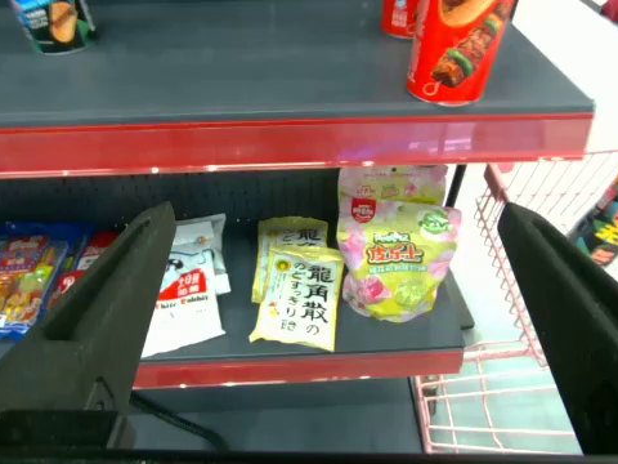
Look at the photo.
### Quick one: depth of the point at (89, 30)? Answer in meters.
Estimated at 0.439 m.

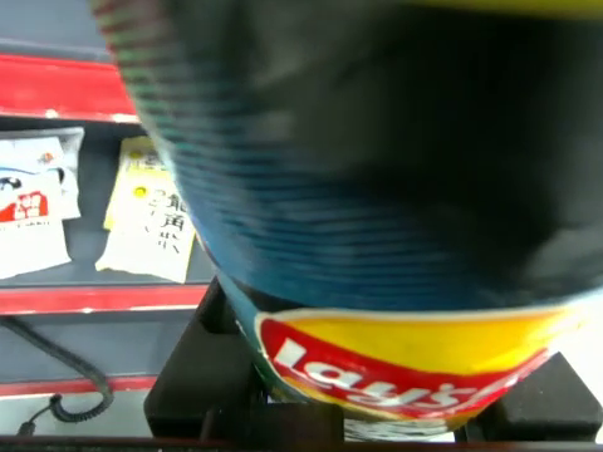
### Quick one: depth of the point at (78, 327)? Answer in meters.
Estimated at 0.954 m.

